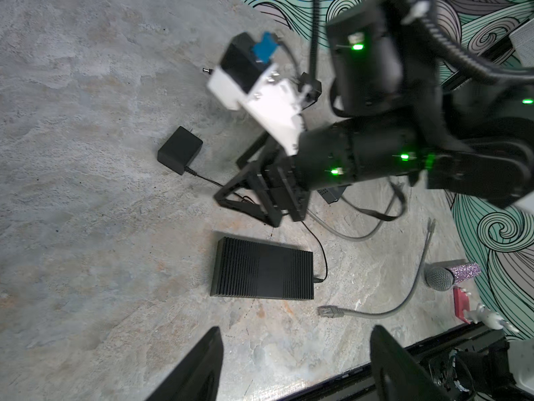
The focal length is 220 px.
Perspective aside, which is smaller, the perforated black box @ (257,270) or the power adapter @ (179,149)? the power adapter
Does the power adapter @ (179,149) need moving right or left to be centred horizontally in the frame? right
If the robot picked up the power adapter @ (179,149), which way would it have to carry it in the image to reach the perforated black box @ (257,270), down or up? down
